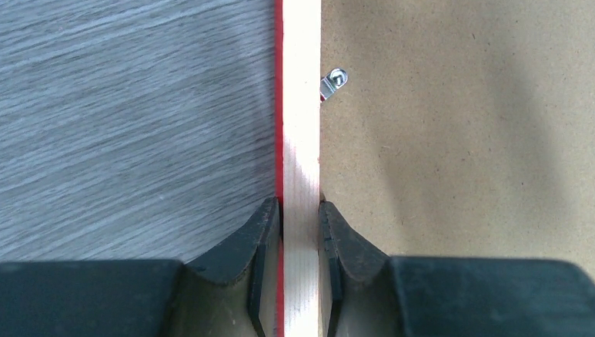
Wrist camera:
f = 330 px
> which is deeper the spot at pixel 159,165 or the spot at pixel 55,331
[a] the spot at pixel 55,331
[b] the spot at pixel 159,165
[b]
> which is deeper the spot at pixel 414,96 or the spot at pixel 178,66
[a] the spot at pixel 414,96
[b] the spot at pixel 178,66
[a]
> which is deeper the spot at pixel 586,207 or the spot at pixel 124,231
[a] the spot at pixel 124,231
[b] the spot at pixel 586,207
[b]
> Compute the depth of the spot at pixel 85,212 in camera coordinates.
[a] 5.3 centimeters
[b] 13.6 centimeters
[c] 8.5 centimeters
[d] 3.3 centimeters
[b]
> Taking depth into account, what's the distance between the spot at pixel 159,165 and the spot at pixel 124,231?
[a] 3.2 centimeters
[b] 1.6 centimeters
[a]
> Could you tell me how far apart the spot at pixel 55,331 and the spot at pixel 586,207 really are?
[a] 45.7 centimeters
[b] 24.8 centimeters
[c] 155.4 centimeters
[d] 84.3 centimeters
[b]
